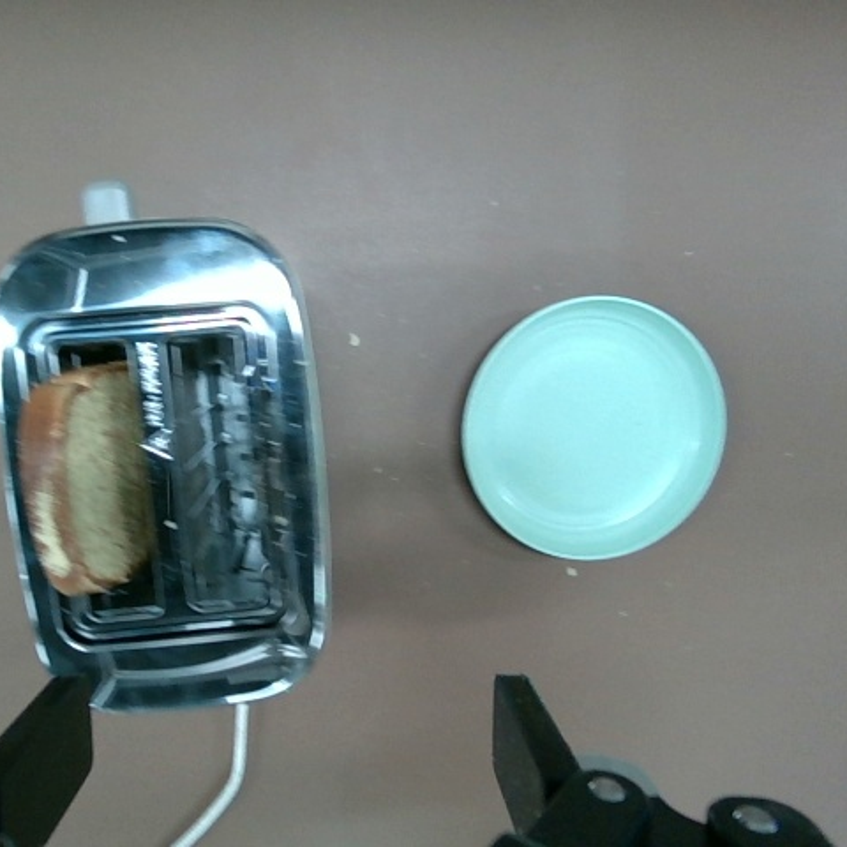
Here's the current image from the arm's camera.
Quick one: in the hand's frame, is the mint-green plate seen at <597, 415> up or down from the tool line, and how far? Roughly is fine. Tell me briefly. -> Shift 4 cm up.
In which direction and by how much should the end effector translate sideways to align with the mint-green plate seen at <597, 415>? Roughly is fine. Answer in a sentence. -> The off-center distance of the mint-green plate seen at <597, 415> from the gripper centerline is 21 cm right.
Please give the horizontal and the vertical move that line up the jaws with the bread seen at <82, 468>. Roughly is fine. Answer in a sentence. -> In its own frame, the gripper should go toward the bread seen at <82, 468> by 11 cm left and 3 cm up.
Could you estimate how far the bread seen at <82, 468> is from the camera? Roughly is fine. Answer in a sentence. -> The camera is separated from the bread seen at <82, 468> by 31 cm.
